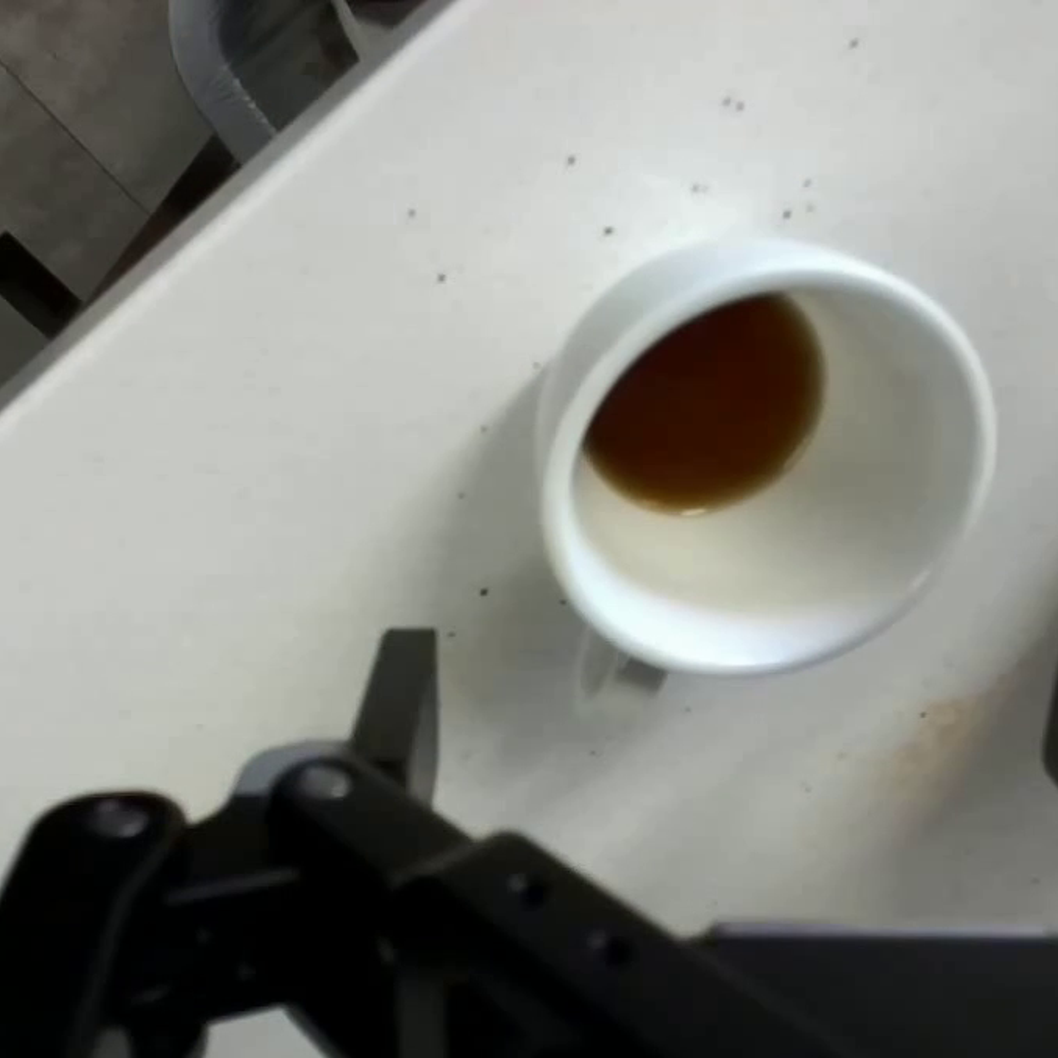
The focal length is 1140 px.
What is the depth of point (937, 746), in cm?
24.8
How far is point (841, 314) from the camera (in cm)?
16.8
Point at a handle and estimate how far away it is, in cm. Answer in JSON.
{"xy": [618, 681], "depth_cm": 22.7}
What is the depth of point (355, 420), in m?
0.194
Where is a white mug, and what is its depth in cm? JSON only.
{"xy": [737, 590], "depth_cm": 18.2}
